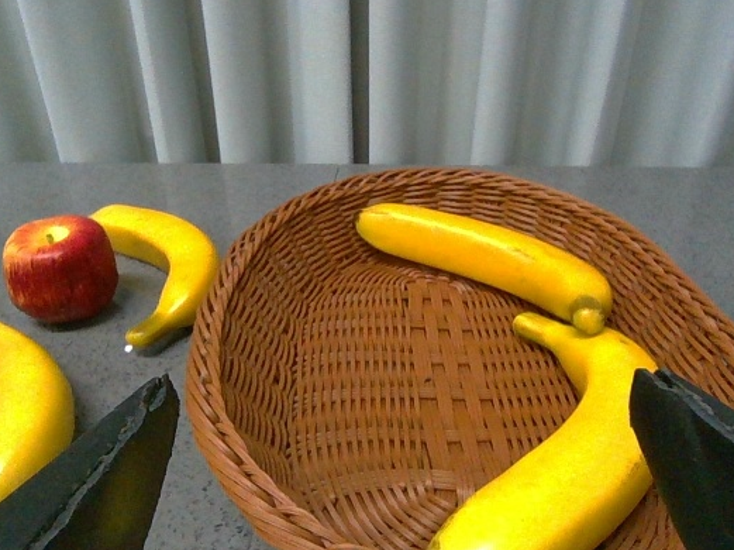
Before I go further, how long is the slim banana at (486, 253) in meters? about 0.174m
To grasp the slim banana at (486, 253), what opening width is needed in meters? about 0.039m
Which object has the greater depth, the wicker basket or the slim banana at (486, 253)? the slim banana
